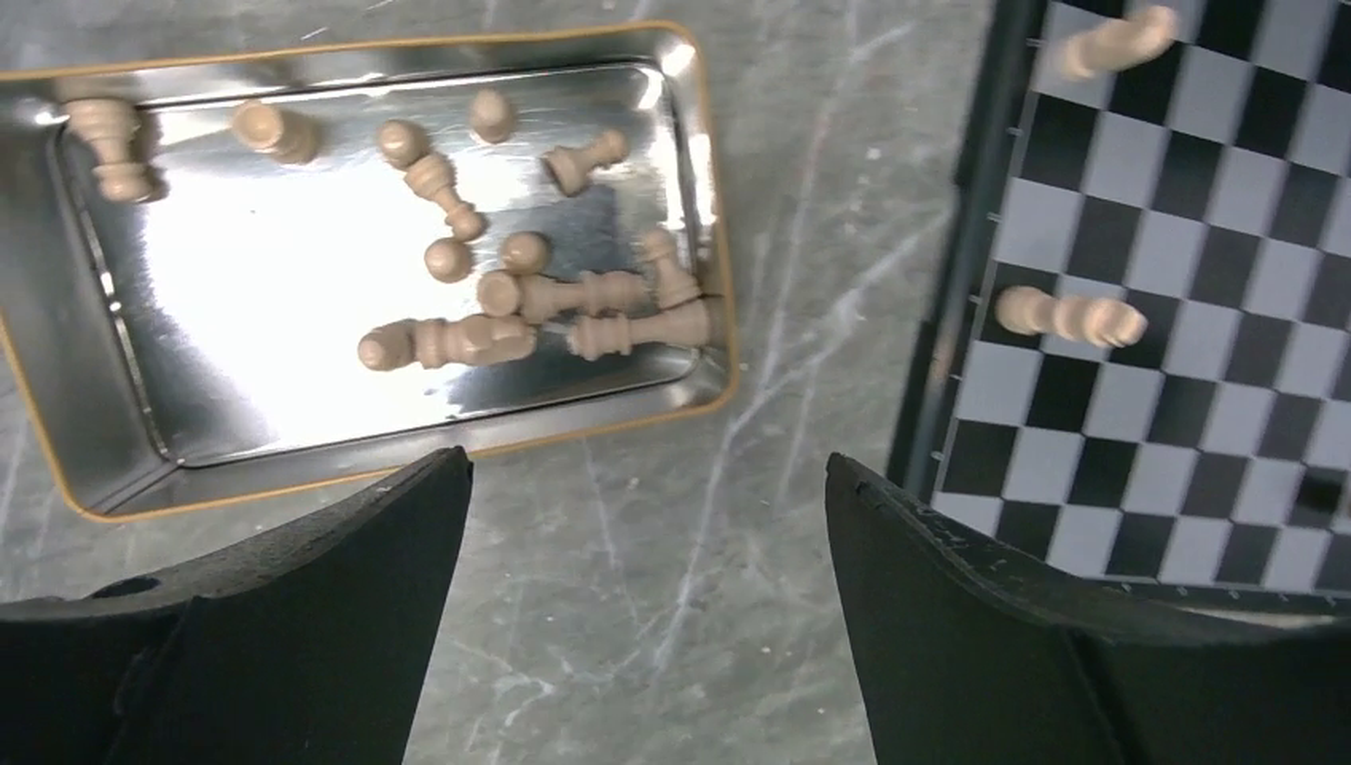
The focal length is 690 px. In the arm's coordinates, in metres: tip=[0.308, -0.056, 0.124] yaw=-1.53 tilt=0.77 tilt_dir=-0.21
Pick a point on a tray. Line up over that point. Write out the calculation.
Tray: at (195, 302)
Where the gripper would land: (590, 391)
Error right in the image ~ -0.129 m
Error up in the image ~ 0.033 m
Image right, in the arm's axes = (cos(yaw), sin(yaw)) = (cos(-1.53), sin(-1.53)) = (0.041, -0.999)
Image up, in the arm's axes = (-sin(yaw), cos(yaw)) = (0.999, 0.041)
Move = error right * image right + error up * image up = -0.129 * (0.041, -0.999) + 0.033 * (0.999, 0.041) = (0.028, 0.130) m
Target = tip + move = (0.308, -0.056) + (0.028, 0.130) = (0.336, 0.074) m
Length of the move = sqrt(0.028**2 + 0.130**2) = 0.133 m
Lined up to begin with (within 0.02 m)? 0.133 >= 0.02, so no
